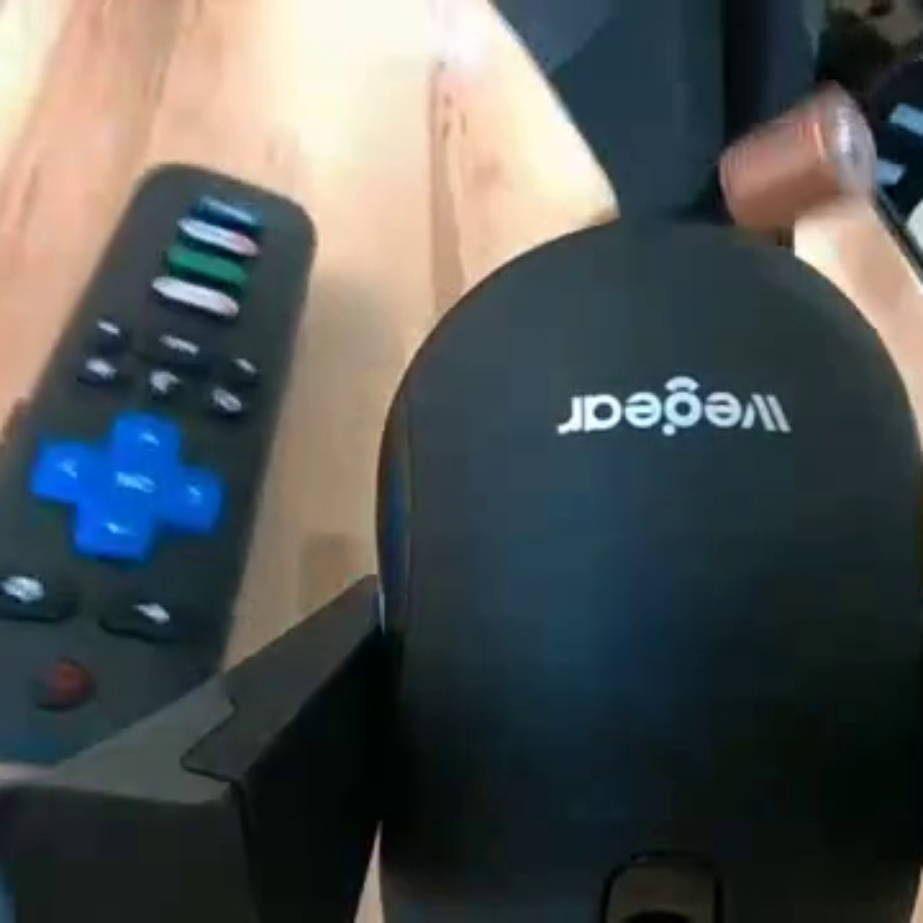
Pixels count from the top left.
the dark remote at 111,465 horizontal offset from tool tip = 0.085 m to the left
